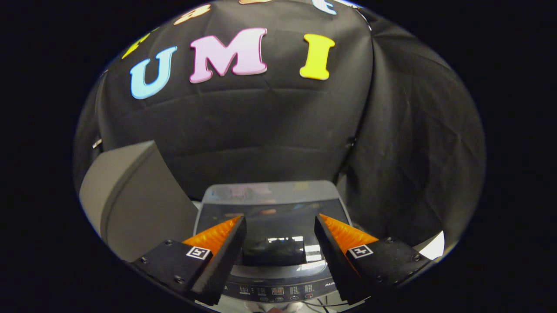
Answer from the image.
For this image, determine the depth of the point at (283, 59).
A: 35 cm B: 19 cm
A
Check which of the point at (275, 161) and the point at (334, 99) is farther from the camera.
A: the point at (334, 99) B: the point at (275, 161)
B
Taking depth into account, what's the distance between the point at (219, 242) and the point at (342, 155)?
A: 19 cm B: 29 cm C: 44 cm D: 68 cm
D
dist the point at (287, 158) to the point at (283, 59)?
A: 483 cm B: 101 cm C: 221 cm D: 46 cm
D
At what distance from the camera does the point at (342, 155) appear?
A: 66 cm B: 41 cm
A
